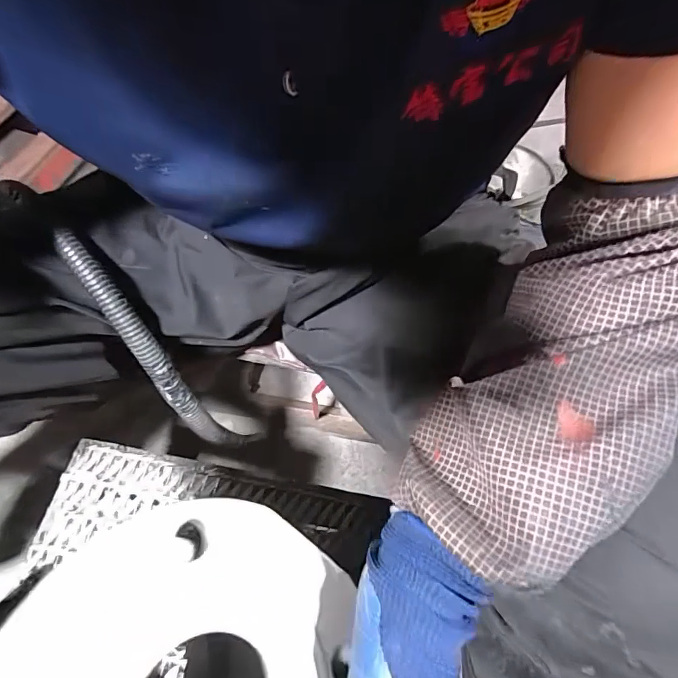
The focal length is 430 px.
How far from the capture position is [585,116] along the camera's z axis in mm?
194

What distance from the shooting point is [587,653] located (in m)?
0.208

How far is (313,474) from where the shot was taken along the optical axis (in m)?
0.630

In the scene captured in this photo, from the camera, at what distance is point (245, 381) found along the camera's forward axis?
2.132 ft

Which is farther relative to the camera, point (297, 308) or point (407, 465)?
point (297, 308)

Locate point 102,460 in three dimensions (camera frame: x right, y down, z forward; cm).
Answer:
(-23.8, 12.3, 42.9)

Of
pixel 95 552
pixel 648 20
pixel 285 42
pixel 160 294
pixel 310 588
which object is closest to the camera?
pixel 648 20

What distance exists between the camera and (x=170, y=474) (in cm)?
43.1

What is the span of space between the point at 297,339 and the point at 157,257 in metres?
0.142

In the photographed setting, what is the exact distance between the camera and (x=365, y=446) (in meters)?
0.670

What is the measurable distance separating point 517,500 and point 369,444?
0.506 metres

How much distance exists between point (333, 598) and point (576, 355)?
17.6cm

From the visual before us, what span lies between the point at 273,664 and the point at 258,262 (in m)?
0.261

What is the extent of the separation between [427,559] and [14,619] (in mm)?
172

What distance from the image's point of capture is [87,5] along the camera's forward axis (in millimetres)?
165

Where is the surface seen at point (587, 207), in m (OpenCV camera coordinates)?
(0.117, -0.062, 0.201)

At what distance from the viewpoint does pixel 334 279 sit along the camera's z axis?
0.344 m

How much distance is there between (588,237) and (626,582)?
156 mm

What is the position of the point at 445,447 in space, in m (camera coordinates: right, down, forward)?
(0.056, 0.057, 0.222)

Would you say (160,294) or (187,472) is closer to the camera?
(160,294)

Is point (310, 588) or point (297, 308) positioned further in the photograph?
point (297, 308)

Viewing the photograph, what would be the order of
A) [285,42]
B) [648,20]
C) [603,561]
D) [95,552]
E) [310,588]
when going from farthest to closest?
[95,552], [310,588], [603,561], [285,42], [648,20]

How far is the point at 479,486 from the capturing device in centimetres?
20.0
